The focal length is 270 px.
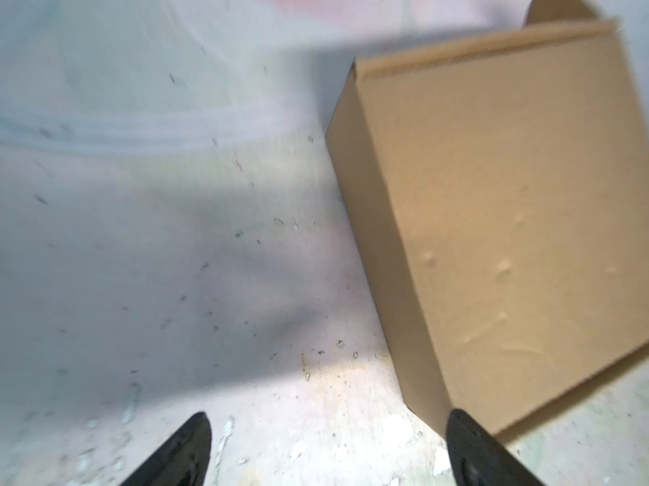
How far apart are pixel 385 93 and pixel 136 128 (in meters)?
0.121

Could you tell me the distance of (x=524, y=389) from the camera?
0.110 m

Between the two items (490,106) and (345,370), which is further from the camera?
(345,370)

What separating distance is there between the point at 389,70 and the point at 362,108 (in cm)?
1.8

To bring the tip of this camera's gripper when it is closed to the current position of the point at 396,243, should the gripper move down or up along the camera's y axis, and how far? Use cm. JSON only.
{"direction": "up", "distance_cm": 5.7}

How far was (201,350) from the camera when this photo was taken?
0.132 m

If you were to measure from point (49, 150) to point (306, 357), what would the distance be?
0.154 m

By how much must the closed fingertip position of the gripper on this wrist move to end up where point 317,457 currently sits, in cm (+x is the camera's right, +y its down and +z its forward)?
(-0.4, 4.8, 4.6)

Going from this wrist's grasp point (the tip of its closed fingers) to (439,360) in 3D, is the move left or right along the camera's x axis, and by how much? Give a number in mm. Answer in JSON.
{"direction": "right", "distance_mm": 45}

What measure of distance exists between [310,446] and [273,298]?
0.075 meters

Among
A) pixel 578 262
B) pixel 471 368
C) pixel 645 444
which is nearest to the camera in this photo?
pixel 471 368

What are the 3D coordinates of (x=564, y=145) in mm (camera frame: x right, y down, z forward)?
(113, -42, 132)

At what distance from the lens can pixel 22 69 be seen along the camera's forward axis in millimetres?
135

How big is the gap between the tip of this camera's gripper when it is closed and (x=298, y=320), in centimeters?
5.9

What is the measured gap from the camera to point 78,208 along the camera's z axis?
0.428ft

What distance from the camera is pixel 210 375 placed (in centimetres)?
13.1

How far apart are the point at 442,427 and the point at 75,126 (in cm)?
21.4

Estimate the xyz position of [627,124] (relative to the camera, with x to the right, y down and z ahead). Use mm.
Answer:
(155, -56, 144)

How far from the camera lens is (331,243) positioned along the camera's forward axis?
0.154 meters

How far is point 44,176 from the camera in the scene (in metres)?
0.130

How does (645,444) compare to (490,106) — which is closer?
(490,106)

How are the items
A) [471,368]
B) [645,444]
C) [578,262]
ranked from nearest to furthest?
[471,368] → [578,262] → [645,444]

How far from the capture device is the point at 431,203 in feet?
0.365

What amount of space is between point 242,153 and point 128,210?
6.1cm

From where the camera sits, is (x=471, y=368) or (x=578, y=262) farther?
(x=578, y=262)

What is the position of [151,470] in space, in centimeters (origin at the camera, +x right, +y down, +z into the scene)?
(-4.4, 5.4, 6.5)

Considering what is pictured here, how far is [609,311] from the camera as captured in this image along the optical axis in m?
0.127
